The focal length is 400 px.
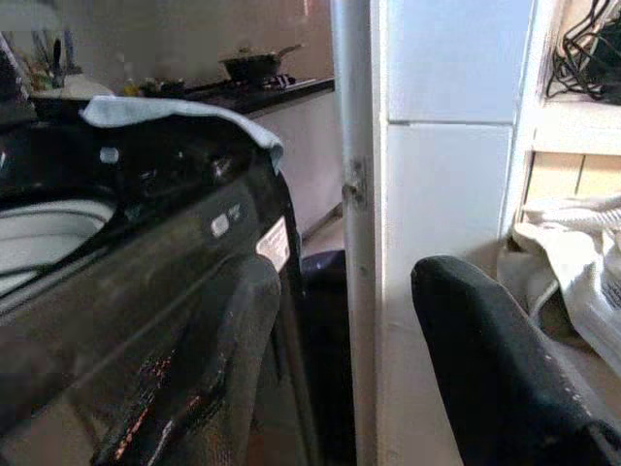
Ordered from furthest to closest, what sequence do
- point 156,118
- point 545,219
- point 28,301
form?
point 156,118 → point 545,219 → point 28,301

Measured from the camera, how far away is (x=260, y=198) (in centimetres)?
39.5

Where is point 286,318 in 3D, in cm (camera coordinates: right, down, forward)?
(-3.3, 9.9, 46.9)

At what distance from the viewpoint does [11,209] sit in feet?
1.851

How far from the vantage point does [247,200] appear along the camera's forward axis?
0.380 meters

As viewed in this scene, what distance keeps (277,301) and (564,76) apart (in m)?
0.794

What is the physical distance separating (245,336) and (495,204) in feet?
1.293

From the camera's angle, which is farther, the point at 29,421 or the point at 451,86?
the point at 451,86

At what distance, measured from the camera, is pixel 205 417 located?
59 millimetres

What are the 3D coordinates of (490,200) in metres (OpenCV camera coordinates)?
(0.184, -0.037, 0.408)

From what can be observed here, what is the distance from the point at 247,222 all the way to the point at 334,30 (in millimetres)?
210

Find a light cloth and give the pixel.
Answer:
(185, 111)

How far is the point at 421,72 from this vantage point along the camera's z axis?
382 millimetres

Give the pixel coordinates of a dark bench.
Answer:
(253,92)

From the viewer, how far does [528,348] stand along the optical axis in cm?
6.2

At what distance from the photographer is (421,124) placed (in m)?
0.406

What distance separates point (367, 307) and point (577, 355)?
0.977ft

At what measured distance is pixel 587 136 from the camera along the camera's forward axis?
1.740ft

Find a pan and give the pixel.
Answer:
[257, 63]
